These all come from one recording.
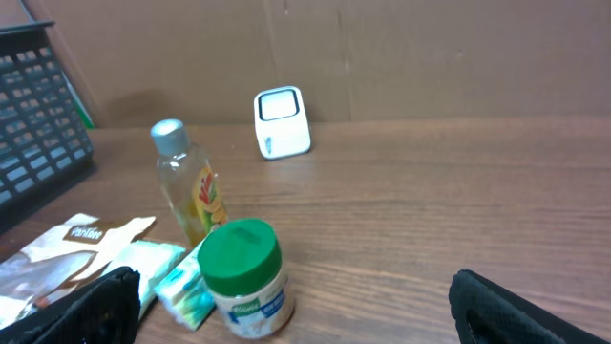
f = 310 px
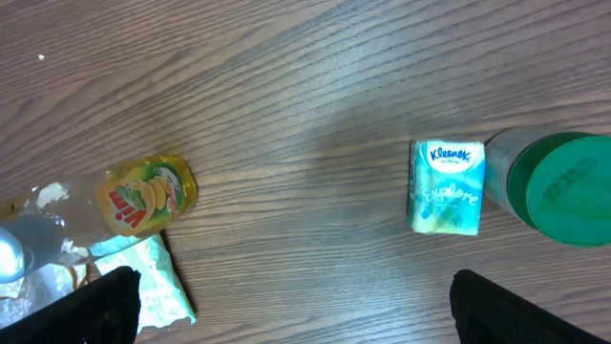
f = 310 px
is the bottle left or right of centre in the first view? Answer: Left
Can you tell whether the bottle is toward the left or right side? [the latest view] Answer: Left
